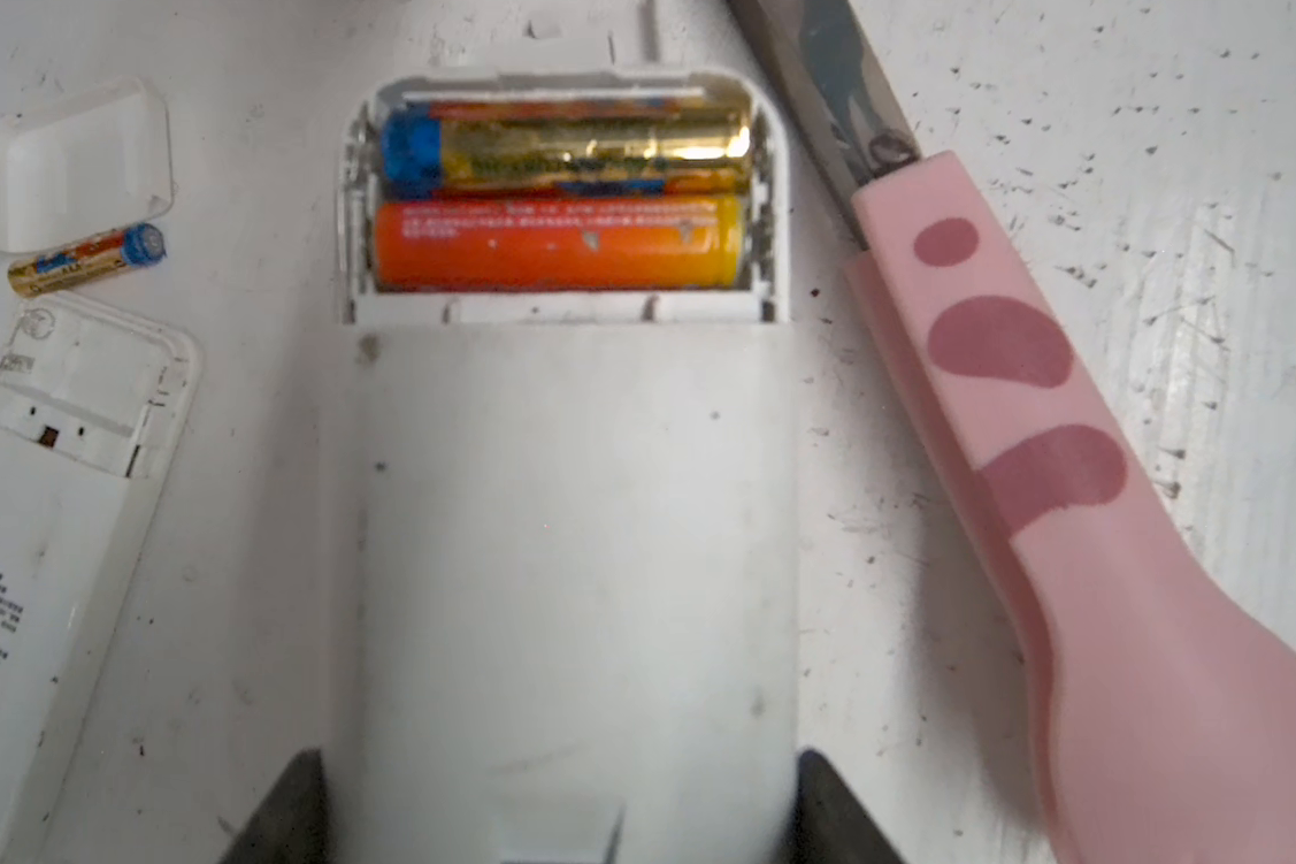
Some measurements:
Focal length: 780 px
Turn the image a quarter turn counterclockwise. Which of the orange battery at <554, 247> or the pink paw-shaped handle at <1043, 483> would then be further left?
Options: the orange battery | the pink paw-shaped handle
the orange battery
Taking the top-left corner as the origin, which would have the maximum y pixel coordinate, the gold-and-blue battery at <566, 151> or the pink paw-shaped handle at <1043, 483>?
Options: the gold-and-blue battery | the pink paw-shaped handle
the pink paw-shaped handle
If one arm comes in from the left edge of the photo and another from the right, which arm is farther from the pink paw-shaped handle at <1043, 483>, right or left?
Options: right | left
left
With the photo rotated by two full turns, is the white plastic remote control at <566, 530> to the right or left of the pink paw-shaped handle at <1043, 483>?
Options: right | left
left
